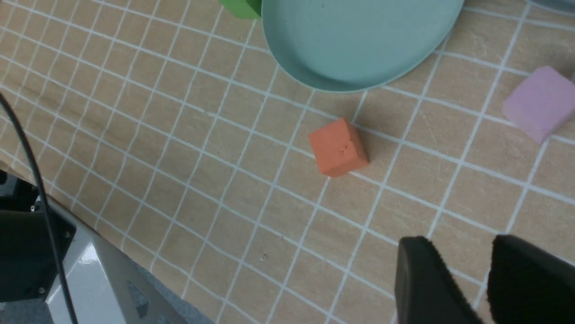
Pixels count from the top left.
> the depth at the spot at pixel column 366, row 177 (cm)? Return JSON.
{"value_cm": 35.0}
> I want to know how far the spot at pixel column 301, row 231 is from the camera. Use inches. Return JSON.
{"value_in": 14.5}
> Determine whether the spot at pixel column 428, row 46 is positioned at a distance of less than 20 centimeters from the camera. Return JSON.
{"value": false}
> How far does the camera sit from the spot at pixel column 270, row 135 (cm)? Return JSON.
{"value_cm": 39.7}
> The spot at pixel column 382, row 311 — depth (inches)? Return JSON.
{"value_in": 12.9}
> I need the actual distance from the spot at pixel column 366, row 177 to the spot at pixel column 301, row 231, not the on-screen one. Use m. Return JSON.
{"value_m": 0.077}
